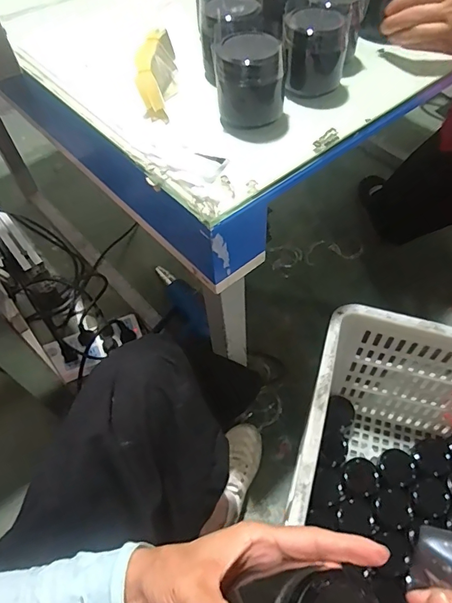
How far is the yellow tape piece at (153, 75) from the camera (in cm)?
46.7
